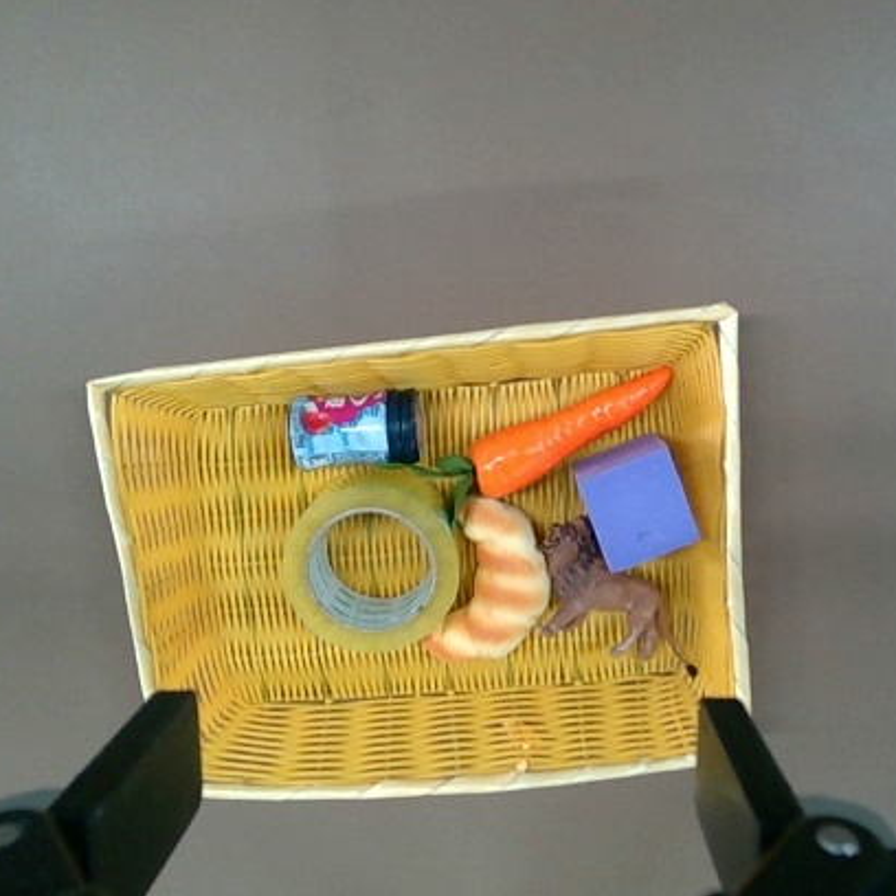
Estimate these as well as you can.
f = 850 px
required lateral move for the small can = left
sideways offset of the tape from fingertips (cm; positive means right) = -9.2
TCP to the tape along tool axis (cm) = 37.6
depth at the small can (cm) = 52.6
